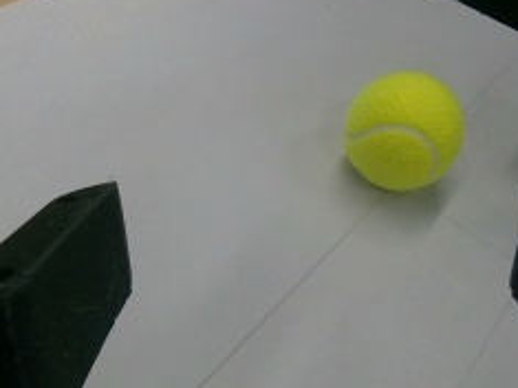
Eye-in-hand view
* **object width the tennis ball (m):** 0.061
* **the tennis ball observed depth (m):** 0.245
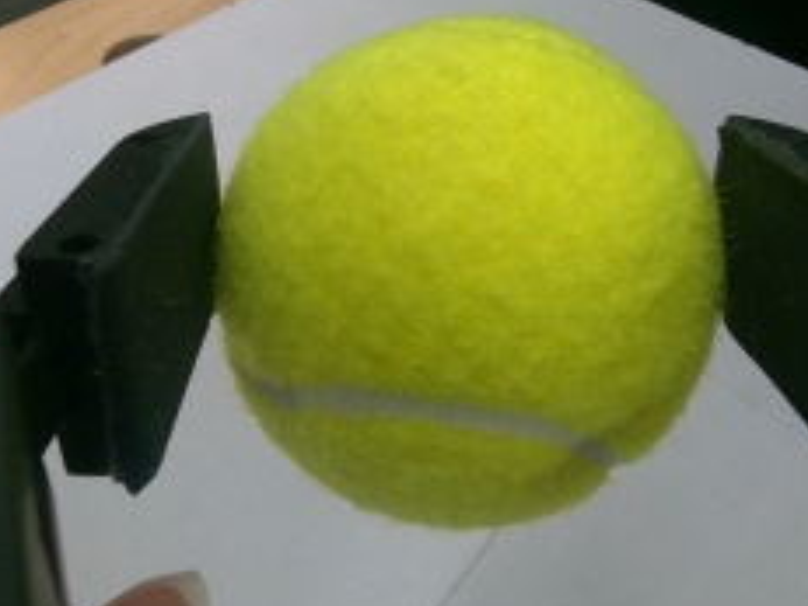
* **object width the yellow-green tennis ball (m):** 0.055
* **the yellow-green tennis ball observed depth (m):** 0.068
